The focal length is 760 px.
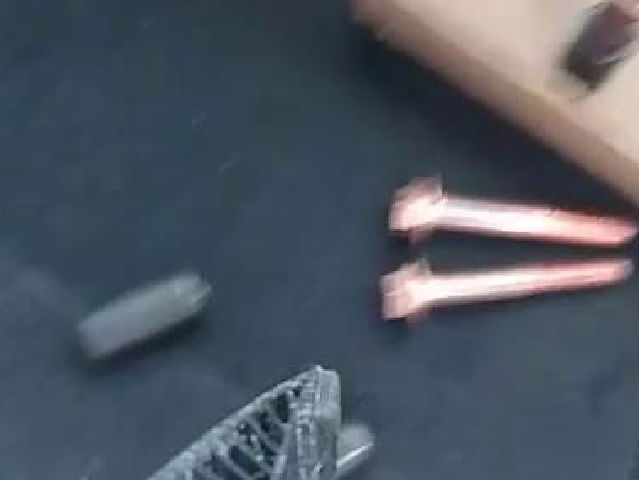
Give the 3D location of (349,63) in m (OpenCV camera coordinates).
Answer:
(0.010, -0.059, 0.258)

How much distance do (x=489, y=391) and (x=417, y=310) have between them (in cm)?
3.5

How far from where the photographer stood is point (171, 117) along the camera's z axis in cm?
26.2

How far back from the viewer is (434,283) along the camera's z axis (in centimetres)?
24.0

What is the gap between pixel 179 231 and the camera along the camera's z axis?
25.5 cm

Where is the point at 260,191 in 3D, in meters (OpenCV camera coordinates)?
(-0.019, -0.016, 0.255)

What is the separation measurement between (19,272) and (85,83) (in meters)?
0.066

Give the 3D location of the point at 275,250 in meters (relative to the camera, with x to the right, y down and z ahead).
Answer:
(-0.014, 0.003, 0.251)

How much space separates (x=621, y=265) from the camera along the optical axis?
234mm

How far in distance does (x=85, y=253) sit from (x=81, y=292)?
1.3cm

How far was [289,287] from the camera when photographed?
248 mm

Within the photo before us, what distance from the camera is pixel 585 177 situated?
24.3 cm

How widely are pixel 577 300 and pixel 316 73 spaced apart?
0.375 feet

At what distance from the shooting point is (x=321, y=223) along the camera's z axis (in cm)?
25.0

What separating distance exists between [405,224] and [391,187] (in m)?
0.015

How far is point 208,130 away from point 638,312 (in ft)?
0.500

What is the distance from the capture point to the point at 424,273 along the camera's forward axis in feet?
0.798

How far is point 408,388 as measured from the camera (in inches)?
9.39
